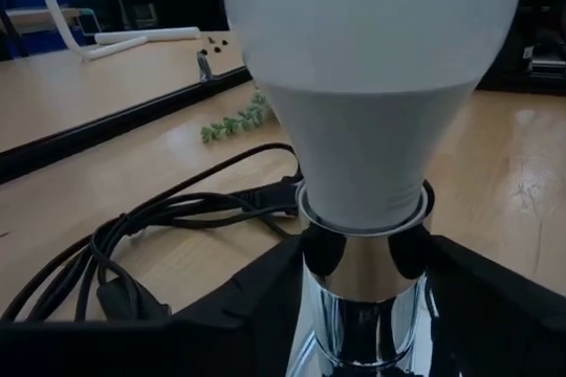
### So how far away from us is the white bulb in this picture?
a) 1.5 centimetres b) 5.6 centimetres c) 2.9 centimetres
b) 5.6 centimetres

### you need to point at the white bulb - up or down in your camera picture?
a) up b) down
a) up

